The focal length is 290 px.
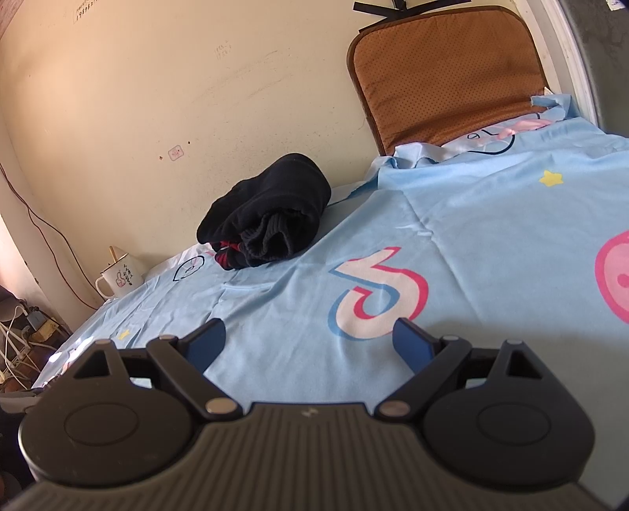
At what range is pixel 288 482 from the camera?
3.9cm

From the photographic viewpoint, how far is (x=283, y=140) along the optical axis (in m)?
0.465

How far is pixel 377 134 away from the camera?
1.400ft

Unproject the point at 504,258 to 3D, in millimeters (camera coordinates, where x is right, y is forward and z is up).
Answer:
(111, 141, -1)

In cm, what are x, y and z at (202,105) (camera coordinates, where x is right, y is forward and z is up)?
(-19.5, 45.0, 27.2)

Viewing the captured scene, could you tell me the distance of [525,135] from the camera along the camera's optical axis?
0.905ft

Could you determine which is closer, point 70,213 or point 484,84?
point 484,84

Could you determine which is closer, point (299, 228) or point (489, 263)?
point (489, 263)

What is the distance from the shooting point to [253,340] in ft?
0.664

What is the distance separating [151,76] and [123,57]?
3.97 inches

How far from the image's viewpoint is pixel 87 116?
1.550 feet

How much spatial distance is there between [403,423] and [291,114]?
0.477 metres

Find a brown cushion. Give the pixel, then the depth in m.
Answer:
(452, 75), 0.353 m

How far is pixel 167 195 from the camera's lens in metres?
0.541

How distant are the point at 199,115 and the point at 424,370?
0.538 meters

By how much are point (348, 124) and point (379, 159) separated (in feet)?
0.253

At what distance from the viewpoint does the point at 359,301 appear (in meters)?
0.181
